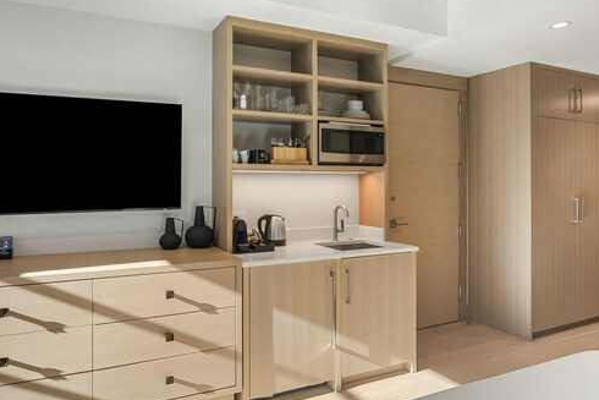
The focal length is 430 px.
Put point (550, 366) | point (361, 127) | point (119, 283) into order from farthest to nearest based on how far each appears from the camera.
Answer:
point (361, 127) → point (119, 283) → point (550, 366)

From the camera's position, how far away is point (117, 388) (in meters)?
2.07

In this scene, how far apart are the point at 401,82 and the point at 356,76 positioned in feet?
1.48

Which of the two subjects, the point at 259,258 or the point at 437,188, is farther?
the point at 437,188

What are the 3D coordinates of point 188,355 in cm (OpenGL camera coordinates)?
(-59, -82, -224)

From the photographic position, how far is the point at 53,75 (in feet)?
7.85

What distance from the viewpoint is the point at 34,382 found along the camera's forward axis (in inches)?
74.7

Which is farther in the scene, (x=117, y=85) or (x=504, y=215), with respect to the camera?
(x=504, y=215)

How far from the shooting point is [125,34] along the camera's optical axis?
2.58m

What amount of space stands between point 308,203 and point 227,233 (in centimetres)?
82

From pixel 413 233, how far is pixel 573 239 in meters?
1.45

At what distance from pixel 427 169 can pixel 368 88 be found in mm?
1059

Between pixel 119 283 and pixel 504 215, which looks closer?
pixel 119 283

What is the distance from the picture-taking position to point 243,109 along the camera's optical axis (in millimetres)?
2698

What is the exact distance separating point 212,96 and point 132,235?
1.06 meters

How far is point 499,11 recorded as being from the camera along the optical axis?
272 cm

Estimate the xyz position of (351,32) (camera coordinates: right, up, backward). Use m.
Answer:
(0.35, 1.15, -2.93)

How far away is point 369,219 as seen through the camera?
338 cm

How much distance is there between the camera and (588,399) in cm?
122

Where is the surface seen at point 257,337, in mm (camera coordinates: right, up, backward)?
(-244, -779, -2428)

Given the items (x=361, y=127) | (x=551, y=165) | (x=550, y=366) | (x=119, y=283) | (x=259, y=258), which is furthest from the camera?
(x=551, y=165)

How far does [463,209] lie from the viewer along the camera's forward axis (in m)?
4.11

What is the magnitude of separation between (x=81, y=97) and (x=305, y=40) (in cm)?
148
